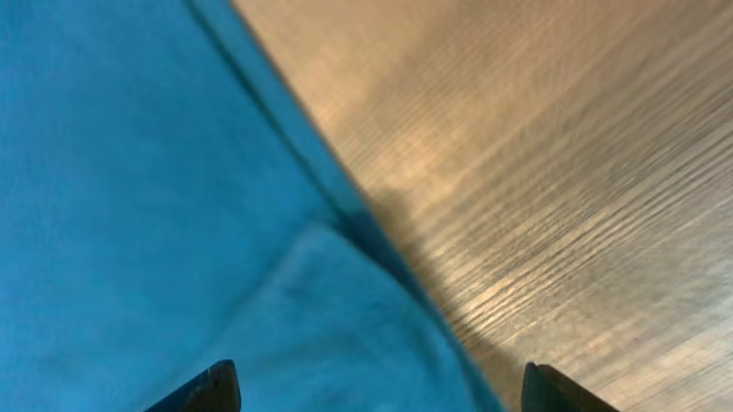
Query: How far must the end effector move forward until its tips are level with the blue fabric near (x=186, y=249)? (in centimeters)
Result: Around 9.5 centimeters
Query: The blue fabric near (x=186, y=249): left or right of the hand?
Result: Left
